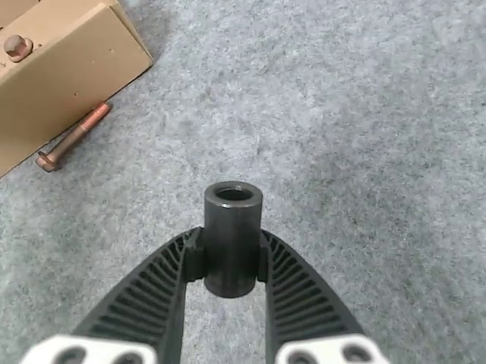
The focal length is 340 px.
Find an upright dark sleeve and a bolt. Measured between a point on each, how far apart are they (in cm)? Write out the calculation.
Upright dark sleeve: pixel (231, 236), depth ≈ 11.5 cm
Bolt: pixel (72, 136), depth ≈ 28.7 cm
Difference across the image ≈ 15.3 cm
Depth difference = 28.7 - 11.5 = 17.2 cm
Straight-line distance = √(difference across the image² + depth difference²) = √(15.3² + 17.2²) = 23.0 cm
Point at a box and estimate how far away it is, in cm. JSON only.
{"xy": [53, 39], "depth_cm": 24.4}
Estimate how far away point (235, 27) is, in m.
0.295
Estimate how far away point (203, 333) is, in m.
0.216
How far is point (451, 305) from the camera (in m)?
0.188
